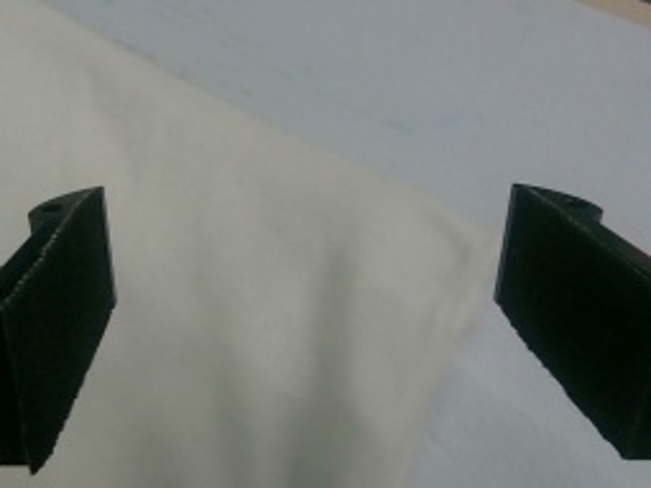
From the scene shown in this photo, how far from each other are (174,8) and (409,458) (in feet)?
0.854

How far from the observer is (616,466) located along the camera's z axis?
177 mm

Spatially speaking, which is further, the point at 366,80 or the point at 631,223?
the point at 366,80

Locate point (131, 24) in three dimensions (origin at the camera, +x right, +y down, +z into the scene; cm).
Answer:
(-10.5, -11.9, 28.5)

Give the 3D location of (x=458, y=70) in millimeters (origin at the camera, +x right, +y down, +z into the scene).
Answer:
(69, -92, 303)

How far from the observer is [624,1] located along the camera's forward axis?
412mm

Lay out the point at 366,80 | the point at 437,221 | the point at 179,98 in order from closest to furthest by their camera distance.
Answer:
1. the point at 437,221
2. the point at 179,98
3. the point at 366,80

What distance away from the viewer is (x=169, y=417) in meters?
0.155

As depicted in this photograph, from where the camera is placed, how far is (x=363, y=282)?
202mm

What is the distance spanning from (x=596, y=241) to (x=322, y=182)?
152mm

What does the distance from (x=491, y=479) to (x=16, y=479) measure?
0.427 ft

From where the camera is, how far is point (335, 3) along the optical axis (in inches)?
13.02

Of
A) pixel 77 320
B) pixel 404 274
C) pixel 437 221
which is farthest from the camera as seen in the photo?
pixel 437 221

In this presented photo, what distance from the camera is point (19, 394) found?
0.215ft

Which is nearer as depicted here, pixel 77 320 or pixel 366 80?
pixel 77 320

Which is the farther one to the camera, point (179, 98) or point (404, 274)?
point (179, 98)

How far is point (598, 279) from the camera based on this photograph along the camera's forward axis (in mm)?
86

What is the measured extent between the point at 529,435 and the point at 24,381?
15.3cm

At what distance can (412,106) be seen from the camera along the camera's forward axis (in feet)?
0.902

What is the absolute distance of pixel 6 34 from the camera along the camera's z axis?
262mm

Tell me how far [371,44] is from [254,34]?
0.212 feet

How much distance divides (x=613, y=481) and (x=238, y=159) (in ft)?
0.550

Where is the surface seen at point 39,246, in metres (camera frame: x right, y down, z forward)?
(-0.041, 0.000, 0.076)
